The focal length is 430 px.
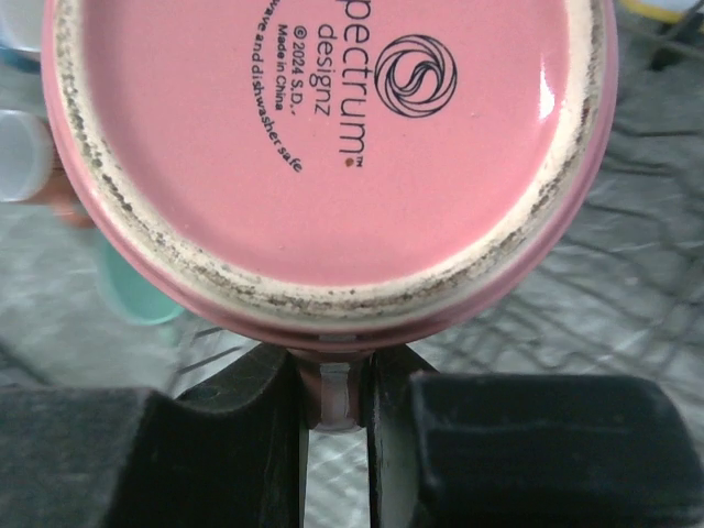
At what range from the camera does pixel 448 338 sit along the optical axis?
1.104 feet

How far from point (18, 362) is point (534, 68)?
53.6 centimetres

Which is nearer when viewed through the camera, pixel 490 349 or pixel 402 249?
pixel 402 249

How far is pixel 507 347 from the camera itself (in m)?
0.328

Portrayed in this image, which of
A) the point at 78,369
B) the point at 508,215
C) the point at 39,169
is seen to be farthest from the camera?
the point at 78,369

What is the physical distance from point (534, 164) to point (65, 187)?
0.371 m

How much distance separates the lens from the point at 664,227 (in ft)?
0.996

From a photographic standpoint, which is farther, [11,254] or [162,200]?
[11,254]

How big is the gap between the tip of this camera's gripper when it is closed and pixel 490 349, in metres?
0.214

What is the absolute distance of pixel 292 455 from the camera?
4.13 inches

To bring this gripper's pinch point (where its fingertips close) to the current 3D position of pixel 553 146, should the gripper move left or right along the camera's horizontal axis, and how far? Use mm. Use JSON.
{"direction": "right", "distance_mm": 33}

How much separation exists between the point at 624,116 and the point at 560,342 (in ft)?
0.559

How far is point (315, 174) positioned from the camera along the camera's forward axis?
0.236 feet

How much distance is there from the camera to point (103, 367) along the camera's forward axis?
40.8 centimetres

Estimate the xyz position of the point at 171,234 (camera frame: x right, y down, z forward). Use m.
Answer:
(-0.031, -0.004, 0.069)

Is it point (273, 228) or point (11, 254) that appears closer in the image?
point (273, 228)

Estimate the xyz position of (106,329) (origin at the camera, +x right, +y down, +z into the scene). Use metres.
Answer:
(-0.241, 0.065, 0.407)

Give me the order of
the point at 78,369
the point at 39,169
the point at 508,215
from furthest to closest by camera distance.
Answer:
the point at 78,369 > the point at 39,169 > the point at 508,215

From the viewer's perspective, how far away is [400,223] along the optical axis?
0.068 meters

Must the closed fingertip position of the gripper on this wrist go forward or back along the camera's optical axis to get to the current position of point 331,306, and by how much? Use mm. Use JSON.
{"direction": "back", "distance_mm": 81}

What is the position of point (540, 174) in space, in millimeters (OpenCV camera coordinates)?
(28, -13, 67)

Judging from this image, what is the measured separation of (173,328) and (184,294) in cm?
35.5

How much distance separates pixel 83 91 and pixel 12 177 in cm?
33.4

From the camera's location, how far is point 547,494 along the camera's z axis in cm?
2.8

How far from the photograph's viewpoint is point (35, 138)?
313 millimetres

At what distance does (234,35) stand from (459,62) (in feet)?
0.127

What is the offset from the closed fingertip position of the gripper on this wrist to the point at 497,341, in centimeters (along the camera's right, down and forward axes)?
(10.8, 4.5, 18.0)
